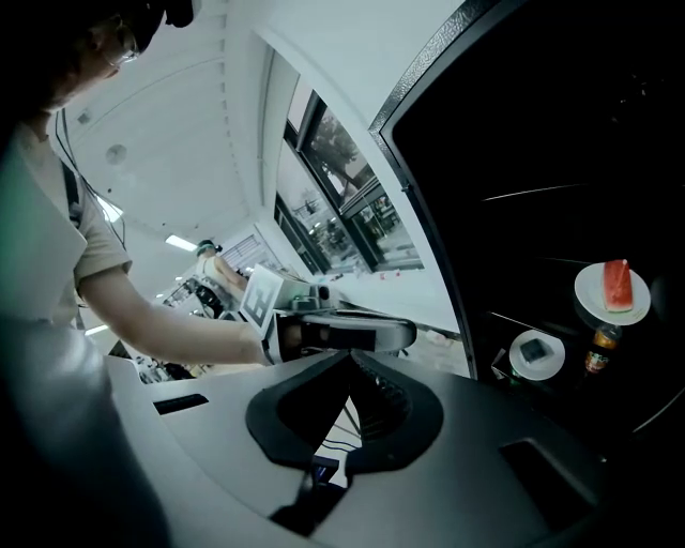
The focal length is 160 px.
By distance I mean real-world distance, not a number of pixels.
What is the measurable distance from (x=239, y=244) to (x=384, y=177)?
5.258 meters

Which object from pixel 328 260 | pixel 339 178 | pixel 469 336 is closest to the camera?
pixel 469 336

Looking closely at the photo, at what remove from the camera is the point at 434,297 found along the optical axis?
84.6cm

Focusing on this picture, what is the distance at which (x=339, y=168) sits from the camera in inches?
46.19

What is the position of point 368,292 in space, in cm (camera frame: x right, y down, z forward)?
(16.2, 18.1, 146.4)

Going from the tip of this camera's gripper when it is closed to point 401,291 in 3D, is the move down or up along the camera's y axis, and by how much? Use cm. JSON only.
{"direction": "down", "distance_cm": 7.9}

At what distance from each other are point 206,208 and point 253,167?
1291 mm

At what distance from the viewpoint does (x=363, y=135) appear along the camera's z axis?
53.9 centimetres

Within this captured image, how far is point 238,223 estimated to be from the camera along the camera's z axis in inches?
138.03

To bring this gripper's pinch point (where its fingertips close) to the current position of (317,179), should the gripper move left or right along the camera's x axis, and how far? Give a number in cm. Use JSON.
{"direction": "left", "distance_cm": 30.6}

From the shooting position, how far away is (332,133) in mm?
974

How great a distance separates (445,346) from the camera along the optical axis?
88.5 centimetres

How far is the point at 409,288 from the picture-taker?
1067 millimetres

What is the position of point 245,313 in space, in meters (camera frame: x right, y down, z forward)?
(-0.117, 0.045, 0.159)

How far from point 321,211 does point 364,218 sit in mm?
652

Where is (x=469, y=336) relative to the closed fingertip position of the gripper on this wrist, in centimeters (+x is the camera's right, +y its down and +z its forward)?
(24.9, 7.8, 17.1)

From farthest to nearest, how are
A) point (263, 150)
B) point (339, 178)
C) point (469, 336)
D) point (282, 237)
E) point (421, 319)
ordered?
point (282, 237), point (263, 150), point (339, 178), point (421, 319), point (469, 336)

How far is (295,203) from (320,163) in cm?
103.1

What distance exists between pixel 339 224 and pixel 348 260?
2.327 feet

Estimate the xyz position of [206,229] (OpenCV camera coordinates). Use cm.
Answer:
(-316.3, -94.8, 278.6)

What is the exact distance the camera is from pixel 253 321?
149 mm

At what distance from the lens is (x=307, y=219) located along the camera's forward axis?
2243 mm

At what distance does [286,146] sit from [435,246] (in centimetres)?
185.7

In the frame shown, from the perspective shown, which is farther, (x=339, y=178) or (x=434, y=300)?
(x=339, y=178)

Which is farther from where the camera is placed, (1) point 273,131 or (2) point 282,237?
(2) point 282,237

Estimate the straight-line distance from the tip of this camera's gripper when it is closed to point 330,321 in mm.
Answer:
29

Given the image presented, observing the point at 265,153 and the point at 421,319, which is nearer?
the point at 421,319
